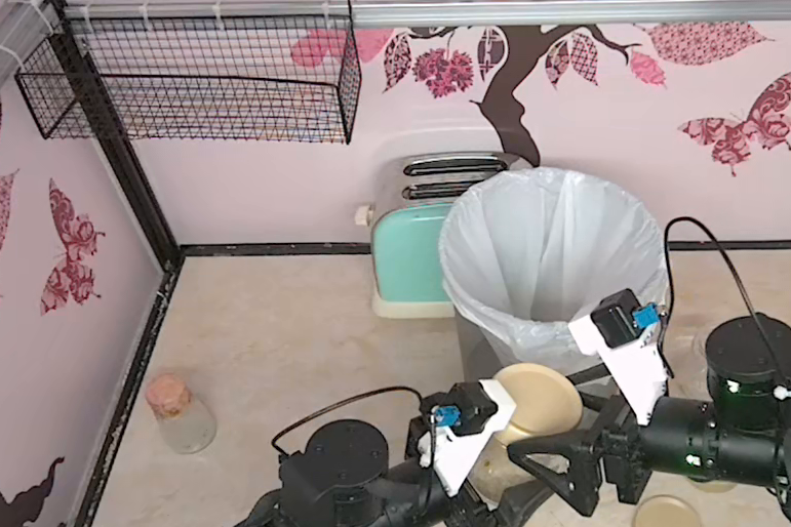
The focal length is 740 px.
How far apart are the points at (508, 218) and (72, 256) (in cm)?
59.2
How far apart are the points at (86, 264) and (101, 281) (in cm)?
3.7
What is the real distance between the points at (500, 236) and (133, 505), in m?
0.58
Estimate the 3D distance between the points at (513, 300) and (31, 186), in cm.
60.1
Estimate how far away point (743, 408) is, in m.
0.47
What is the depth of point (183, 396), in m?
0.93
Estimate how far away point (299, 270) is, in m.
1.22
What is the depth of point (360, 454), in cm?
50.9
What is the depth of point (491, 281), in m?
0.97
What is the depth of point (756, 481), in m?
0.51
